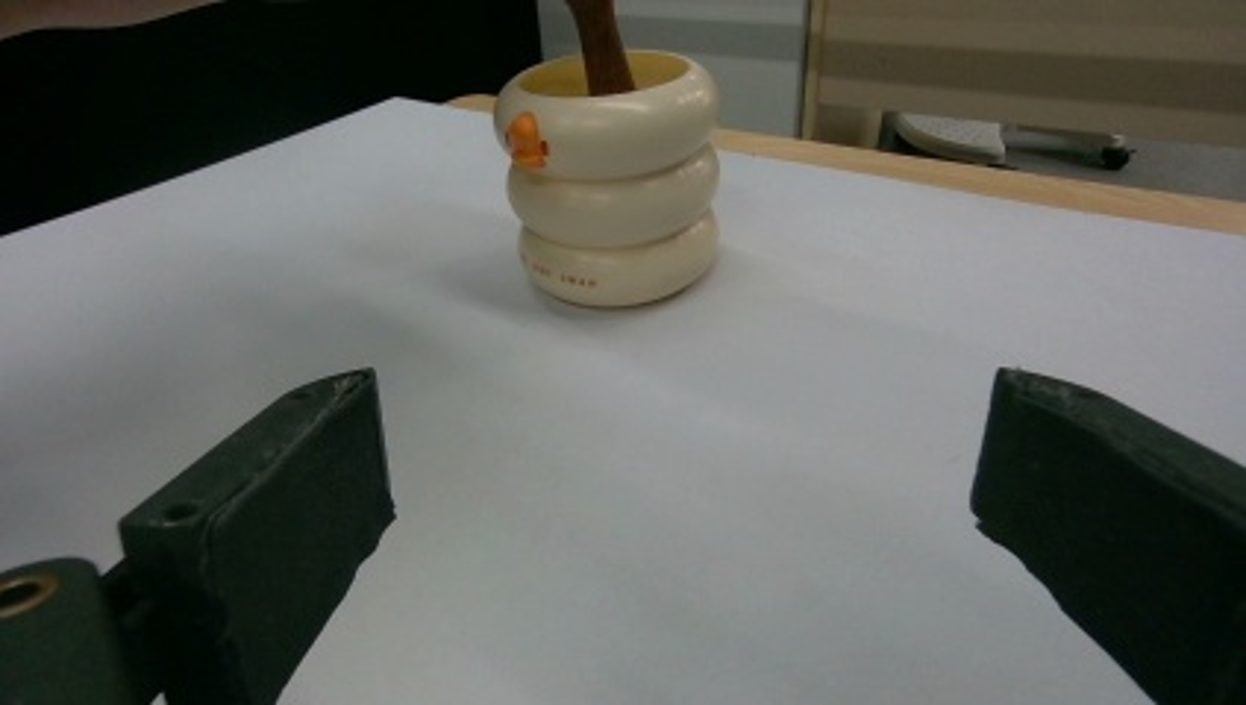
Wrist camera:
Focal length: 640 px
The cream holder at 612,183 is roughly 3.8 inches across.
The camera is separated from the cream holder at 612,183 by 10.8 inches.
